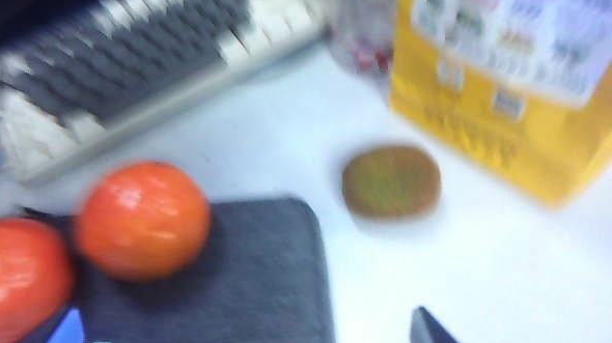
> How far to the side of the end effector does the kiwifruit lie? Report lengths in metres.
Right: 0.078 metres.
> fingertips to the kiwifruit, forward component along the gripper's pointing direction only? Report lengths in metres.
Approx. 0.200 metres.
